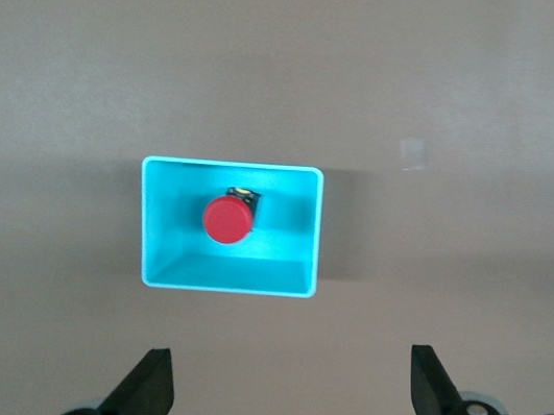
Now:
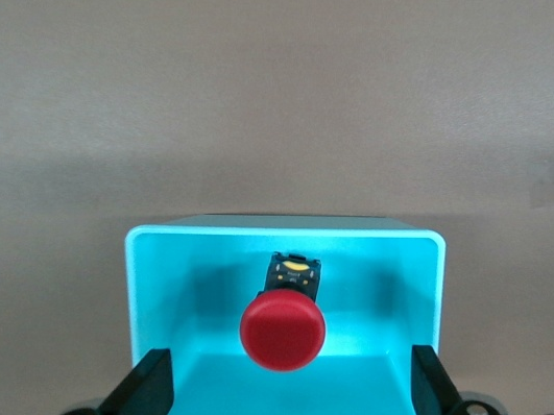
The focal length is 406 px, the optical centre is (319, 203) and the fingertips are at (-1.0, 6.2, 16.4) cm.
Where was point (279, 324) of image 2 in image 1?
[225, 214]
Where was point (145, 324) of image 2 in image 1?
[150, 222]
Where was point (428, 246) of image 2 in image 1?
[313, 178]
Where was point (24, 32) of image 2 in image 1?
[83, 40]
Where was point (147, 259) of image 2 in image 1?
[154, 178]
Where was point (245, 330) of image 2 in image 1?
[206, 218]
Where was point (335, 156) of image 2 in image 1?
[275, 128]
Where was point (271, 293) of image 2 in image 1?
[223, 198]
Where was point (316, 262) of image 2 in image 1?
[258, 194]
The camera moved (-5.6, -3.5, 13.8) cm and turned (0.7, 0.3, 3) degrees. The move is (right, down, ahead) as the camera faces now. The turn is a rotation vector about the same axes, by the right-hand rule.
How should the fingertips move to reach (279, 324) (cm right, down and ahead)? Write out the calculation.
Match in image 1: (225, 214)
Lens distortion: small
With the camera's turn undone = (225, 214) rotated by (-0.7, -0.3, -3) degrees = (224, 224)
Parallax in y = 224 - 324 = -100 px
Pixels from centre = 224 - 203 = 21 px
Depth = (focal length · move down - pixels from centre · move ahead) / parallax = (406 · (-3.5) - 21 · 13.8) / (-100) = (-1421 - 289.8) / (-100) = -1710.8 / (-100) = 17.1 cm
Right of the camera = (x - centre x) · depth / focal length = (279 - 319) · 17.1 / 406 = -1.7 cm
Down from the camera = (y - centre y) · depth / focal length = (324 - 203) · 17.1 / 406 = 5.1 cm
From the fingertips = (right, down, depth) - fingertips = (-1.7, 5.1, 17.1) - (-1.0, 6.2, 16.4) = (-0.7, -1.1, 0.7) cm
Is that point where the fingertips would close? maybe
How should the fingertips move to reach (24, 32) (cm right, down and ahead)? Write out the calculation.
Match in image 1: (83, 40)
Lens distortion: small
With the camera's turn undone = (83, 40) rotated by (-0.7, -0.3, -3) degrees = (73, 58)
Parallax in x = 73 - 24 = 49 px
Pixels from centre = 73 - 319 = -246 px
Depth = (focal length · move right - pixels from centre · move ahead) / parallax = (406 · (-5.6) - (-246) · 13.8) / 49 = (-2273.6 - (-3394.8)) / 49 = 1121.2 / 49 = 22.9 cm
Right of the camera ≈ -16.8 cm
Down from the camera ≈ -9.8 cm
From the fingertips = (right, down, depth) - fingertips = (-16.8, -9.8, 22.9) - (-1.0, 6.2, 16.4) = (-15.8, -16.0, 6.5) cm
Is that point where the fingertips would close? no
